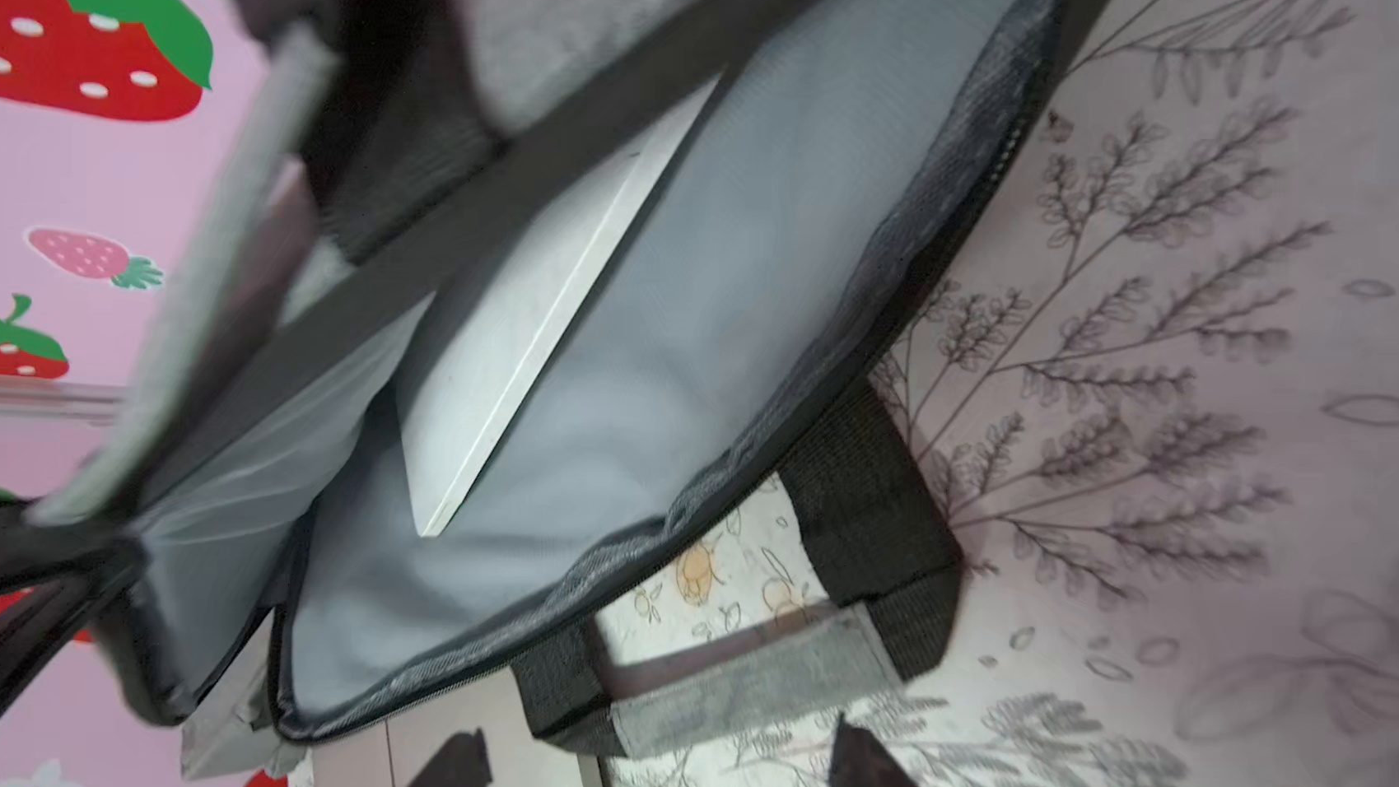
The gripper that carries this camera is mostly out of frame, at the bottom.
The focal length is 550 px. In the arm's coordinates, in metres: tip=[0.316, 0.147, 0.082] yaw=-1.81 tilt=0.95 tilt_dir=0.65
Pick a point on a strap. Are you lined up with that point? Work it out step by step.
Strap: at (784, 669)
Going straight down, the gripper lands at: (860, 681)
Offset right in the image ≈ -0.023 m
Offset up in the image ≈ -0.002 m
Image right, in the arm's axes = (cos(yaw), sin(yaw)) = (cos(-1.81), sin(-1.81)) = (-0.237, -0.972)
Image up, in the arm's axes = (-sin(yaw), cos(yaw)) = (0.972, -0.237)
Move = offset right × image right + offset up × image up = -0.023 × (-0.237, -0.972) + (-0.002) × (0.972, -0.237) = (0.004, 0.023) m
New position = tip + move = (0.316, 0.147) + (0.004, 0.023) = (0.320, 0.170) m
Distance to move = √(0.004² + 0.023²) = 0.023 m
Lined up (within 0.02 m)? 0.023 ≥ 0.02, so no
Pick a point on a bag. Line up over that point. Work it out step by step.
Bag: at (449, 96)
Going straight down, the gripper lands at: (860, 681)
Offset right in the image ≈ 0.003 m
Offset up in the image ≈ 0.091 m
Image right, in the arm's axes = (cos(yaw), sin(yaw)) = (cos(-1.81), sin(-1.81)) = (-0.237, -0.972)
Image up, in the arm's axes = (-sin(yaw), cos(yaw)) = (0.972, -0.237)
Move = offset right × image right + offset up × image up = 0.003 × (-0.237, -0.972) + 0.091 × (0.972, -0.237) = (0.088, -0.024) m
New position = tip + move = (0.316, 0.147) + (0.088, -0.024) = (0.404, 0.123) m
Distance to move = √(0.088² + (-0.024)²) = 0.091 m
Already lined up (within 0.02 m)? 0.091 ≥ 0.02, so no
